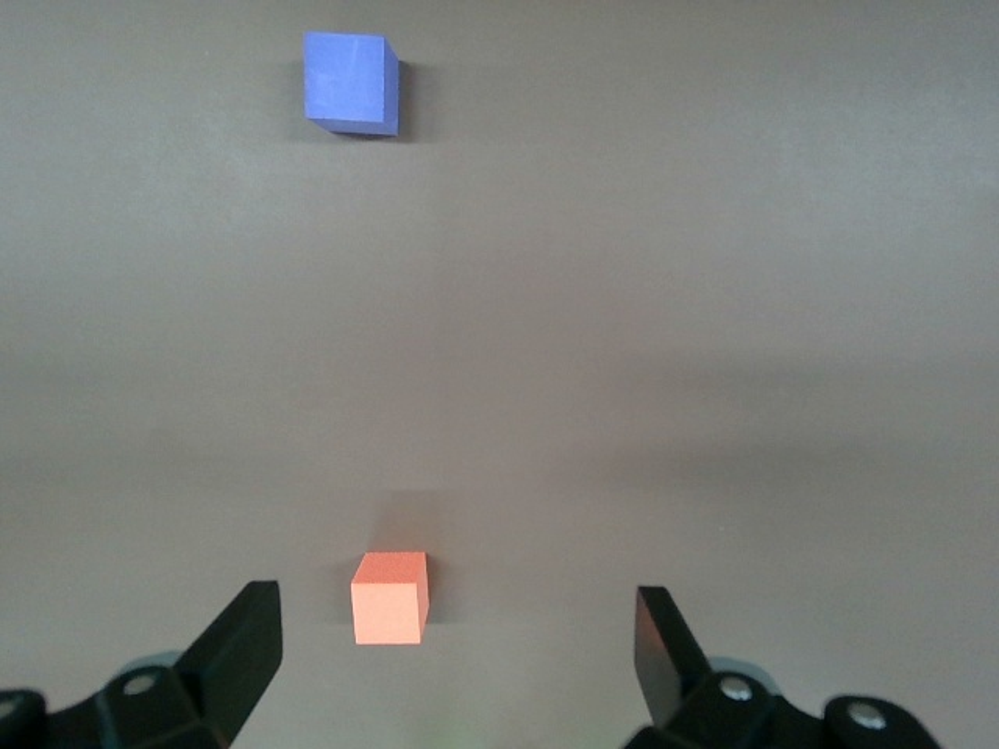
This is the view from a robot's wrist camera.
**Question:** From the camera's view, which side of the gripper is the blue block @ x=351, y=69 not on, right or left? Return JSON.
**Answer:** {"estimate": "right"}

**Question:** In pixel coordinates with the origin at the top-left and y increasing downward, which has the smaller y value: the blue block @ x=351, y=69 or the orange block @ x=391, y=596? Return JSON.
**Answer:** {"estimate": "the blue block"}

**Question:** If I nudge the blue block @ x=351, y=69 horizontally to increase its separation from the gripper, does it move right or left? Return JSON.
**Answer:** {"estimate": "left"}

